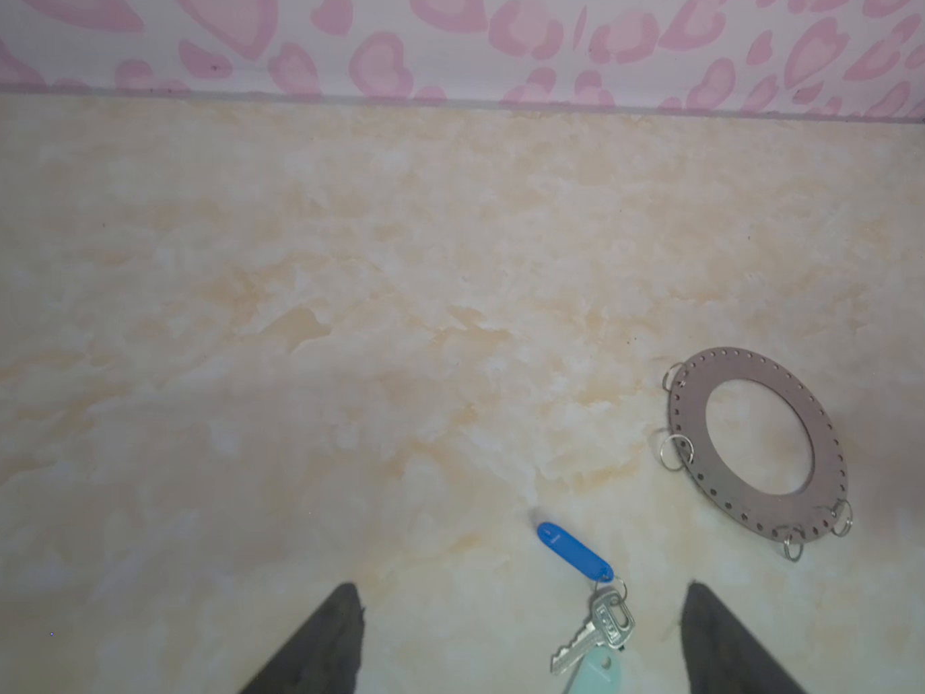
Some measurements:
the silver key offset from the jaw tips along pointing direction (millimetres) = 97
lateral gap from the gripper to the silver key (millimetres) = right by 47
